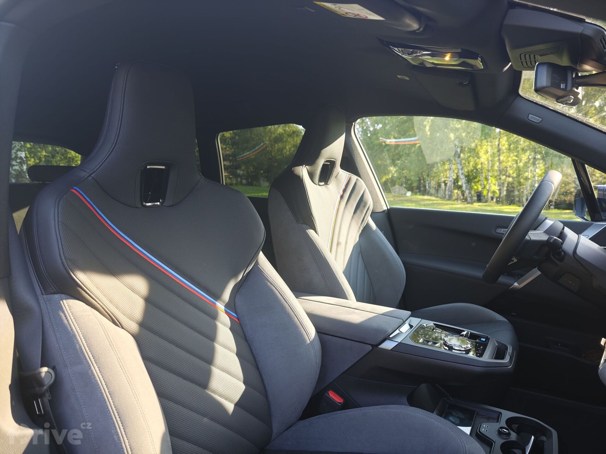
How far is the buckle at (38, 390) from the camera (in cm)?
63.0
